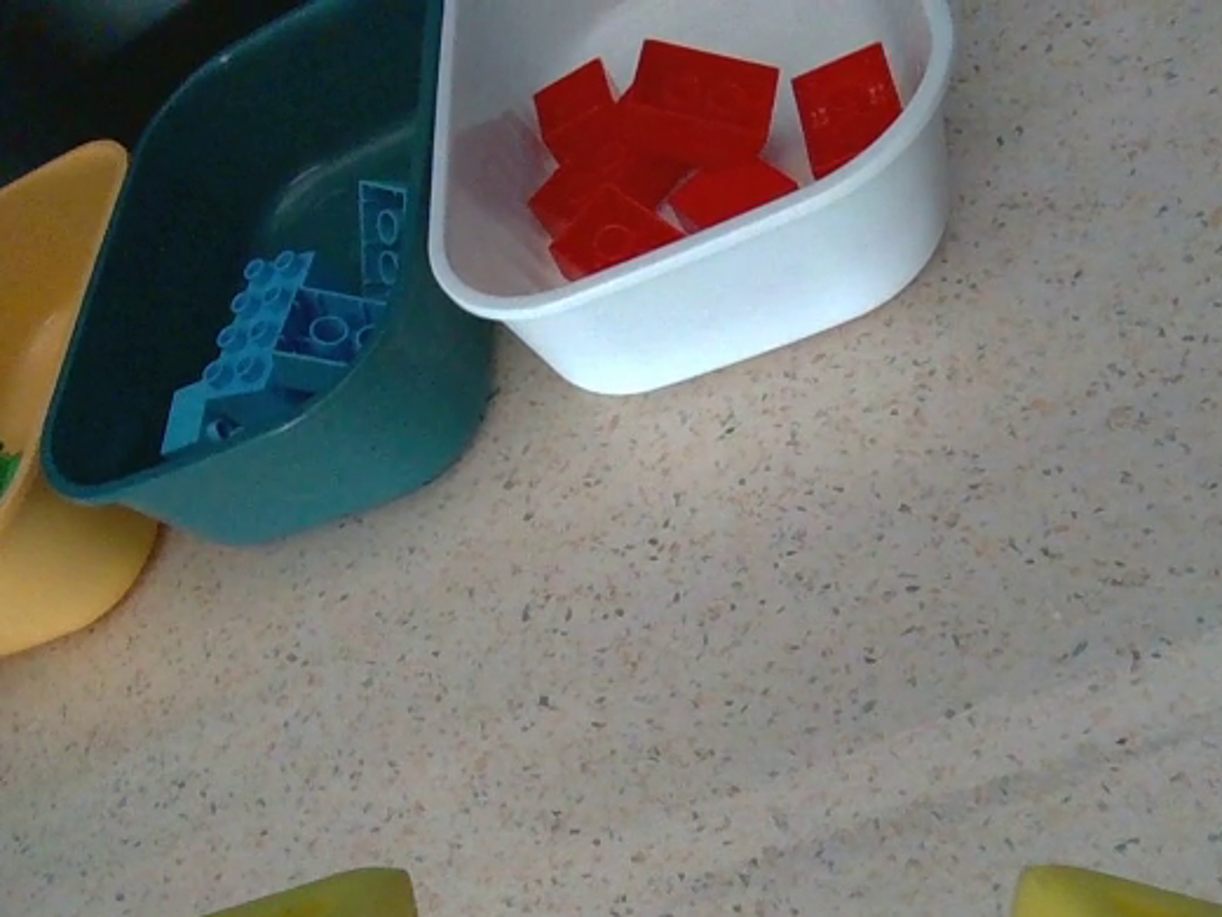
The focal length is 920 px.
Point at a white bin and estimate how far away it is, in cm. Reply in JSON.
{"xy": [805, 263], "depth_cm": 25.3}
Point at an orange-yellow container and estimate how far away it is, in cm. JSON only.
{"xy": [34, 568], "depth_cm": 33.6}
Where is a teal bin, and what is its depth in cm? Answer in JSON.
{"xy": [254, 162], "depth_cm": 43.7}
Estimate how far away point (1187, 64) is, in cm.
28.2
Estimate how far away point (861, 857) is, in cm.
22.2
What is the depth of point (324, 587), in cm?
33.6
